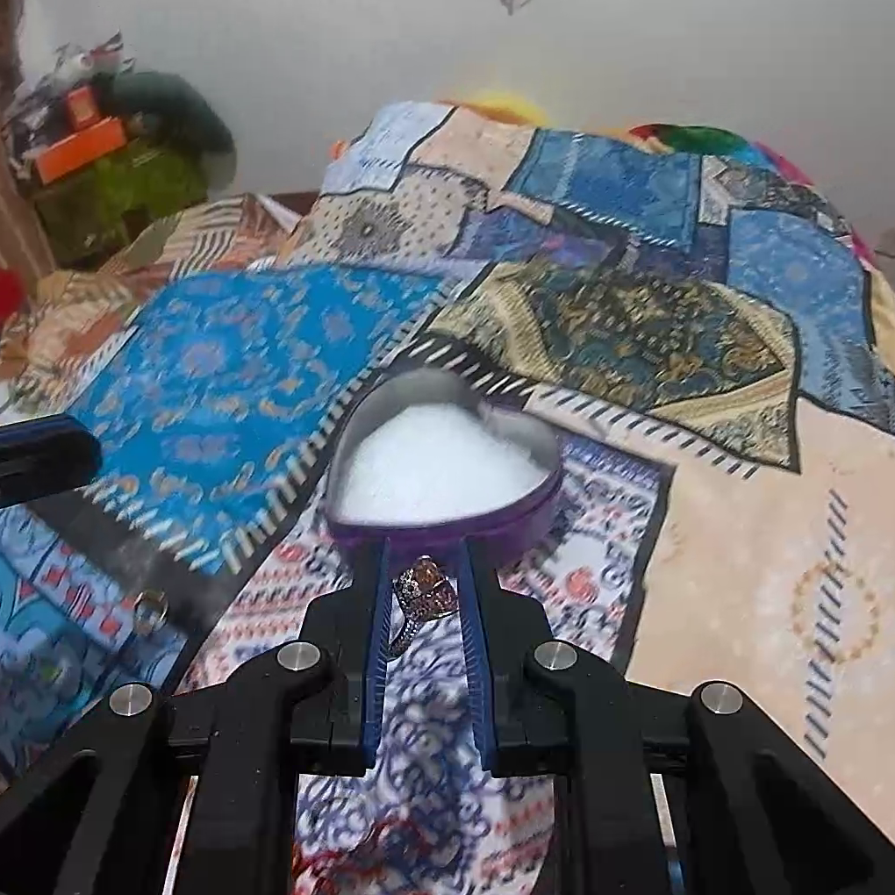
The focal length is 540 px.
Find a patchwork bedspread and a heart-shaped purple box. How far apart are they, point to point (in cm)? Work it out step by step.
Patchwork bedspread: pixel (762, 526), depth: about 22.2 cm
Heart-shaped purple box: pixel (512, 529), depth: about 20.5 cm
Difference in the image plane: about 13.2 cm
Depth difference = 22.2 - 20.5 = 1.7 cm
Distance = sqrt(difference in the image plane^2 + depth difference^2) = sqrt(13.2^2 + 1.7^2) = 13.3 cm
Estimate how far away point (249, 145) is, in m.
1.559
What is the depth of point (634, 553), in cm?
22.0
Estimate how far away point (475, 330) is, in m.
0.305
